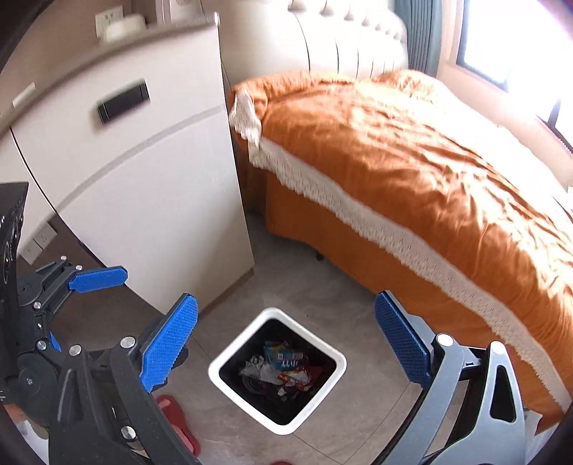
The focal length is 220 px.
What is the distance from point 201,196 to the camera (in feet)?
1.34

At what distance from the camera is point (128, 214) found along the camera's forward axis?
0.29m

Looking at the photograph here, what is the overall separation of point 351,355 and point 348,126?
2.237ft

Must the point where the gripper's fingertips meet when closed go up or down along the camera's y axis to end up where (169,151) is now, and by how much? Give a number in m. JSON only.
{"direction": "up", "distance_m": 0.170}

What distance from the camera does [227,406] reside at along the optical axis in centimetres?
51.6

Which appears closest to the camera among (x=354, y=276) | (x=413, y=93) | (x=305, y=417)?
(x=305, y=417)

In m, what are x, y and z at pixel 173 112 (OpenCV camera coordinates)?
(-0.168, -0.183, 0.261)

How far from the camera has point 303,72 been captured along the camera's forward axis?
578 millimetres

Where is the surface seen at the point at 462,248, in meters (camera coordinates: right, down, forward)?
(0.341, 0.026, 0.323)

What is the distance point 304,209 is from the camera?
631 millimetres

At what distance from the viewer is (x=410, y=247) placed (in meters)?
0.42

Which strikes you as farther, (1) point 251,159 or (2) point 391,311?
(1) point 251,159

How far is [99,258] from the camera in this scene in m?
0.28

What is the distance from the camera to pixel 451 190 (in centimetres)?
35.7

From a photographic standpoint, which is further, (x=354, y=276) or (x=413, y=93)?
(x=413, y=93)

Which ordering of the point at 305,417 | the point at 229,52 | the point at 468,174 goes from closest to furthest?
1. the point at 305,417
2. the point at 468,174
3. the point at 229,52

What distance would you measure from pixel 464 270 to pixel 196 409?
2.722ft

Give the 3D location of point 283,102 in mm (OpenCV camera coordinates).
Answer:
(-6, -381, 552)

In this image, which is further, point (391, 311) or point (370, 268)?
point (370, 268)

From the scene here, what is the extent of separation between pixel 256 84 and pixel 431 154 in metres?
0.48

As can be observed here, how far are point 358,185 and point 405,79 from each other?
108.3 centimetres

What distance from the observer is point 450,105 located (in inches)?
32.42

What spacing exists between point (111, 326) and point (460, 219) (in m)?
1.16

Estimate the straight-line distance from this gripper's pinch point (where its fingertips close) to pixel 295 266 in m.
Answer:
0.72

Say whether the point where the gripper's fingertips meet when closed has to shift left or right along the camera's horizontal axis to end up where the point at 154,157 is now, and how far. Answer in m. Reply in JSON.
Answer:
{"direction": "left", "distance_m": 0.205}

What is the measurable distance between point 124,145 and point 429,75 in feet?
7.21

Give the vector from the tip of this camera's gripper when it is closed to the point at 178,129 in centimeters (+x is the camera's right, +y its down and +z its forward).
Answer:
(-16.9, -20.1, 15.6)
